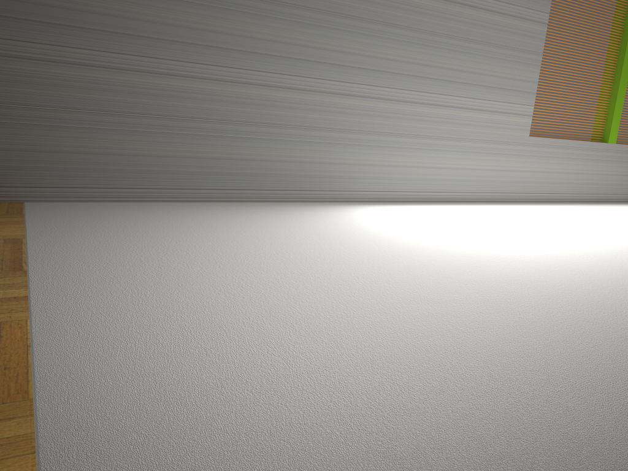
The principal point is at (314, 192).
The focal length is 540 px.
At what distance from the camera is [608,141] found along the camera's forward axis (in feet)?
19.5

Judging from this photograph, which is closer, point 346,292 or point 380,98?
point 346,292

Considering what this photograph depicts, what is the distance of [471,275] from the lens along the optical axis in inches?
109

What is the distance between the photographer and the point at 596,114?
607 centimetres

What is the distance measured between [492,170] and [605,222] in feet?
3.50

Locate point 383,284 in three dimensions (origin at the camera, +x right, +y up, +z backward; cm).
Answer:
(32, -42, -248)

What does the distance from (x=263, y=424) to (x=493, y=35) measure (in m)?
4.42

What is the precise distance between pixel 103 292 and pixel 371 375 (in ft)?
3.51

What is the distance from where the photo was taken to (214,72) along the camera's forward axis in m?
3.74

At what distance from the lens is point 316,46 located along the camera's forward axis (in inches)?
160

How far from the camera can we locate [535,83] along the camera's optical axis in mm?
5241

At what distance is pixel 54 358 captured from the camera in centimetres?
154

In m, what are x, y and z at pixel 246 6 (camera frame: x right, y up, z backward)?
(-0.47, 1.29, -3.76)

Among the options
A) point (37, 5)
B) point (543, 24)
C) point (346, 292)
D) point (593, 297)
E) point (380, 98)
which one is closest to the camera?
point (346, 292)

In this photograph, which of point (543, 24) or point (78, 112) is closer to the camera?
point (78, 112)

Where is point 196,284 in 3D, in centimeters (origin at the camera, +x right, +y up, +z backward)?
(-49, -38, -224)

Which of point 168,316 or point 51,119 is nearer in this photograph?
point 168,316

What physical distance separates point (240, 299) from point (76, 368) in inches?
28.6

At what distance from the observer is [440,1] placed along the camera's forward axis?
178 inches

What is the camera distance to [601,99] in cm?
602

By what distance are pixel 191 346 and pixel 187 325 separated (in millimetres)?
160

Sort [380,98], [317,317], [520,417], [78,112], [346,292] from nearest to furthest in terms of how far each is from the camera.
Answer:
[520,417]
[317,317]
[346,292]
[78,112]
[380,98]

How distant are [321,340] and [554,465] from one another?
0.79m
